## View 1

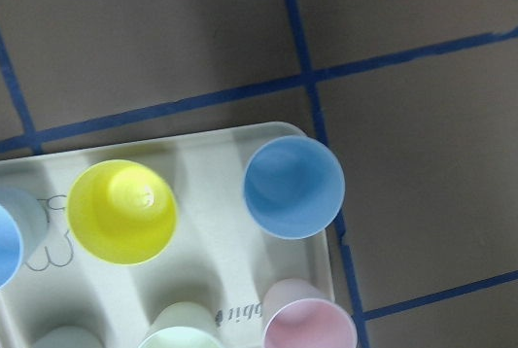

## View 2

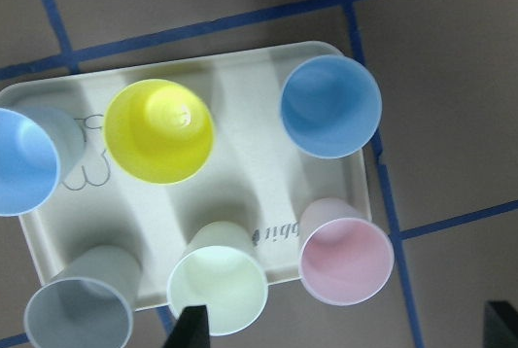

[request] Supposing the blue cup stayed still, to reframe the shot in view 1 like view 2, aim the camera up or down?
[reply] down
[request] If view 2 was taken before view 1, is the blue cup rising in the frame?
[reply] no
